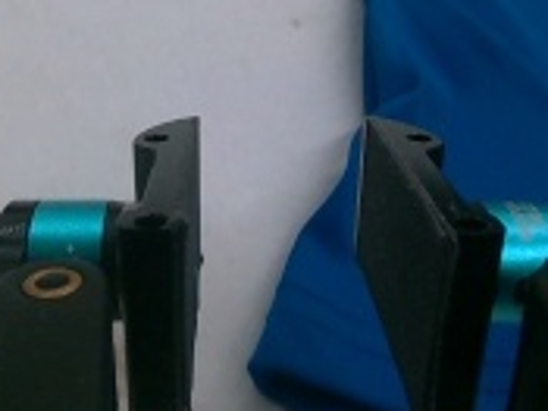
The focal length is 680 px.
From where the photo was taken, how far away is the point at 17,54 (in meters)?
0.156

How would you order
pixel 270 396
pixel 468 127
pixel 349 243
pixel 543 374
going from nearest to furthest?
1. pixel 543 374
2. pixel 270 396
3. pixel 349 243
4. pixel 468 127

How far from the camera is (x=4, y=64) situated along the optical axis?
15.3cm

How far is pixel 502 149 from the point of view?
0.186 metres

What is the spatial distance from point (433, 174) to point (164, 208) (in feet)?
0.121

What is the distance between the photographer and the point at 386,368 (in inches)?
5.56

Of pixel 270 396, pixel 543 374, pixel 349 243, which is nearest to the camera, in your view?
pixel 543 374

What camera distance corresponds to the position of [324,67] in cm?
18.6

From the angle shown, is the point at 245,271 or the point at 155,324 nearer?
the point at 155,324

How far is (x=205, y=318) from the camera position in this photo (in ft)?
0.444

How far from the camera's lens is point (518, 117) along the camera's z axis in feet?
0.632

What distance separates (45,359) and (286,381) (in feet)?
0.261

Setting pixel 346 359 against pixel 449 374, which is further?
pixel 346 359

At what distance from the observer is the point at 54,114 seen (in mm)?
150

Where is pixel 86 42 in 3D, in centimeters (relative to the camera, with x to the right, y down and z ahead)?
(-4.7, -4.1, 16.5)

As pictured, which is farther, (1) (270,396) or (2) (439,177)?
(1) (270,396)

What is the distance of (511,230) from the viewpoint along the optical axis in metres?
0.086

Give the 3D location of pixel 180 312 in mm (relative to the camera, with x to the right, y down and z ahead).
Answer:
(-11, 13, 81)

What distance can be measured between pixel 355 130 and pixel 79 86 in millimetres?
70

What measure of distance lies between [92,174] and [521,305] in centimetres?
9.4

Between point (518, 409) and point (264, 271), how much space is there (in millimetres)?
74

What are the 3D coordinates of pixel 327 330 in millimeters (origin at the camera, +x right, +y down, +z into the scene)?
(10, 25, 141)
